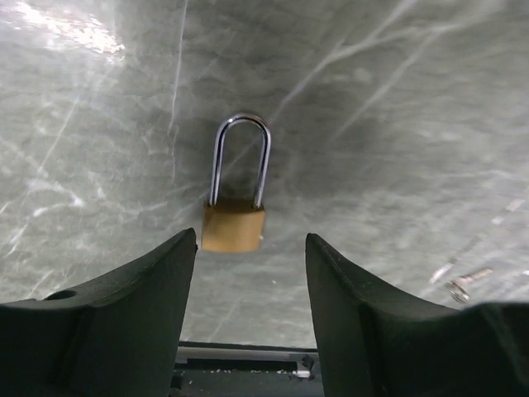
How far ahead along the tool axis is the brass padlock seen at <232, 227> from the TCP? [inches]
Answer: 0.3 inches
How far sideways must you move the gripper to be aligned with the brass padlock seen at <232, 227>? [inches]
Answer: Left 0.4 inches
